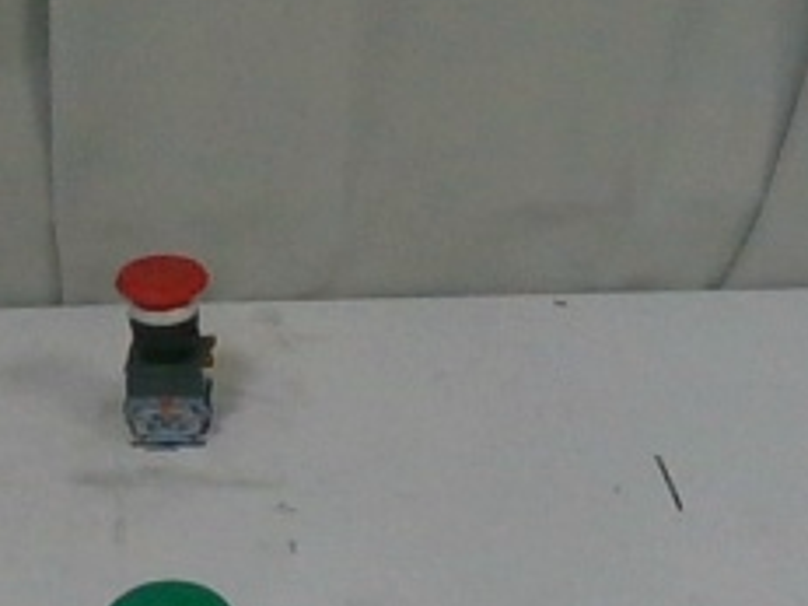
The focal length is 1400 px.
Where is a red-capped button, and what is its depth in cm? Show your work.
Position in the image: (159, 285)
Opposite edges: (117, 283), (208, 283)
Size in pixels = 208 - 117 = 91 px
Real size ≈ 3.7 cm
Distance from the camera = focal length × real size / size in pixels = 1400 × 3.7 / 91 = 56.9 cm
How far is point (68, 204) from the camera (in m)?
0.662
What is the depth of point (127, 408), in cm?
58.8
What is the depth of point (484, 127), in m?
0.638
